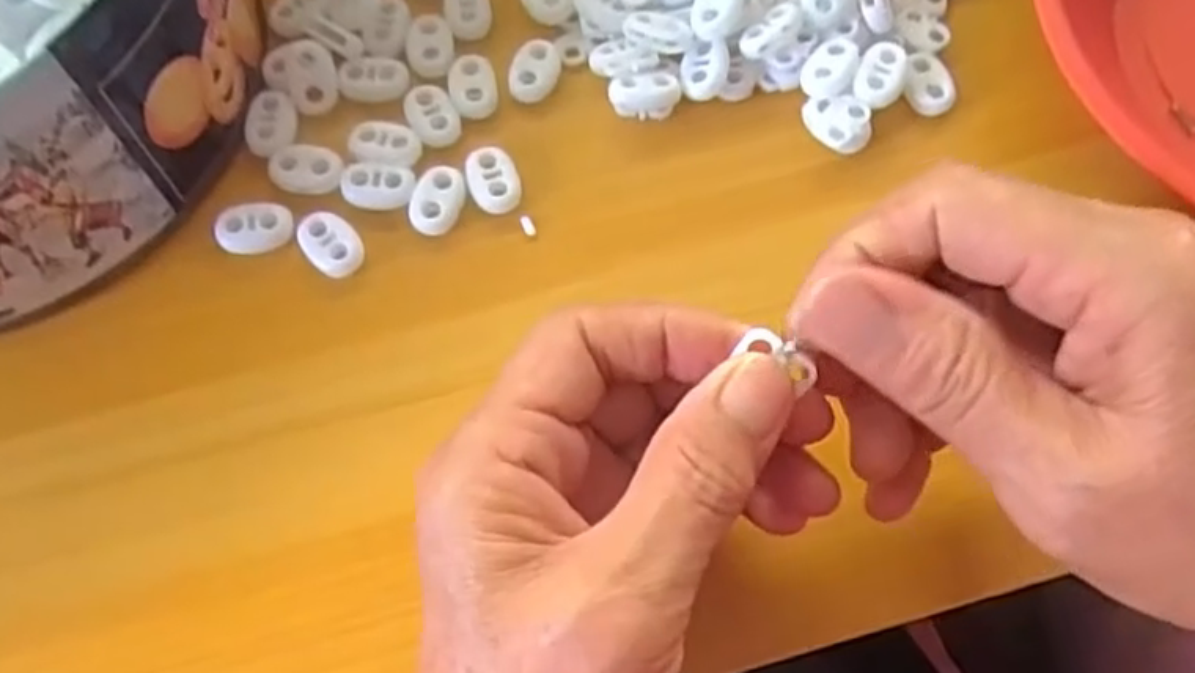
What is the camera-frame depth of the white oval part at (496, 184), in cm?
30.3
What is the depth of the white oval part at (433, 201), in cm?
29.9
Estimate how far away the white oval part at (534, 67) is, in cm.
31.8
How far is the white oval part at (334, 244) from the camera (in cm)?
29.4
